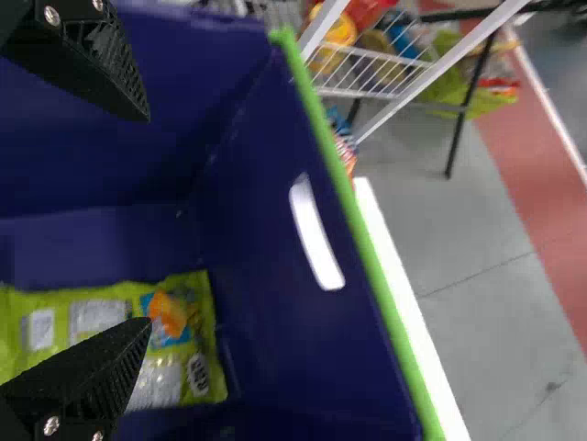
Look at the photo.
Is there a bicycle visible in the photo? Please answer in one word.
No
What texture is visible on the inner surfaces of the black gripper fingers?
The inner surfaces of the gripper fingers have a ridged, grid-like texture.
Who is nearer to the camera, the crate at [267, 202] or the bag at [197, 367]?
crate
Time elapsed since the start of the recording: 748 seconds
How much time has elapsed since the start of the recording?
748 seconds
Which lies at a shorter distance from the camera: point [150, 16] or point [178, 419]?
point [150, 16]
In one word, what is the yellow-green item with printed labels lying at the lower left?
Bag
What depth does the camera see point [141, 394] at (cm)? Just the number.
40.0
